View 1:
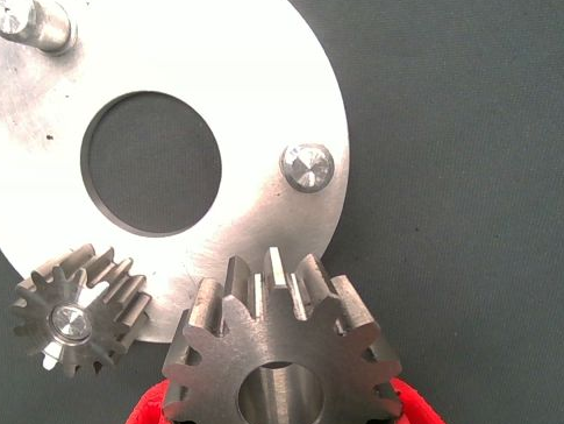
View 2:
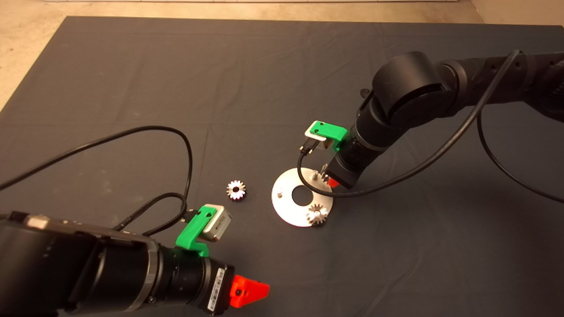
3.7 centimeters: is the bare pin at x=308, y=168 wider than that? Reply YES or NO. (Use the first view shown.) NO
